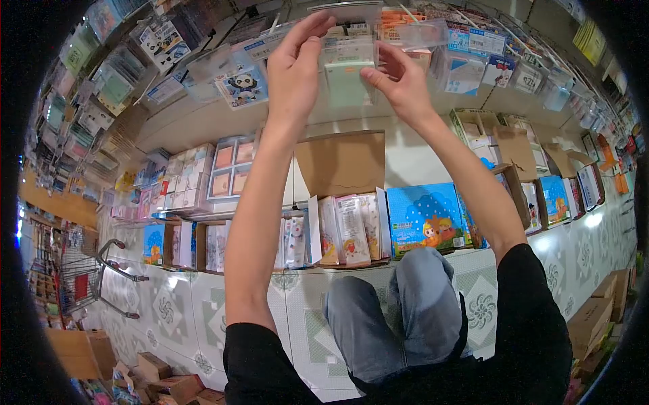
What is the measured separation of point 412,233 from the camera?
0.612 metres

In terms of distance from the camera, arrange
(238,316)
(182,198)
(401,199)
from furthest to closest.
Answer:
(182,198) → (401,199) → (238,316)

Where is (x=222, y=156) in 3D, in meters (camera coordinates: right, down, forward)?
(-0.511, -0.217, 0.827)

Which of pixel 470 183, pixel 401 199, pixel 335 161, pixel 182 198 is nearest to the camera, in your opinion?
pixel 470 183

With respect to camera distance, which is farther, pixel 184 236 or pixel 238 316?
pixel 184 236

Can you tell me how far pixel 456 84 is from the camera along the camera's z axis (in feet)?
1.011

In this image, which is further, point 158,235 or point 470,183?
point 158,235

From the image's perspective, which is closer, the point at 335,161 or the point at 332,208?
the point at 335,161

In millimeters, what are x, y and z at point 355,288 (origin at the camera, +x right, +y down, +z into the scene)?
(60, 240, 561)

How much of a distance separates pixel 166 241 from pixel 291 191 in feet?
2.436

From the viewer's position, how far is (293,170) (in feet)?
2.607

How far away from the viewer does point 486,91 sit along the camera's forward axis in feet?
2.105

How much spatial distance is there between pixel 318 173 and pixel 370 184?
167mm

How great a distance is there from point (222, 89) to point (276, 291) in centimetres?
81.4

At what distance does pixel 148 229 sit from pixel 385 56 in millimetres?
1359

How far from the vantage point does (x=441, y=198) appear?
0.628 meters

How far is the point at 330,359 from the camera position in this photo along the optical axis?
73.8 centimetres

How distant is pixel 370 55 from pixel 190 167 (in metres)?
0.909

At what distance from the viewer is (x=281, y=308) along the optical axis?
82.2 cm

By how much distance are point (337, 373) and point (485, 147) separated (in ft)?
3.869

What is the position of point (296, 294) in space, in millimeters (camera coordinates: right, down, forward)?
(-170, 394, 840)

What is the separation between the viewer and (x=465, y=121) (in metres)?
0.721

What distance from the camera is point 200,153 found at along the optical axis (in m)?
0.787
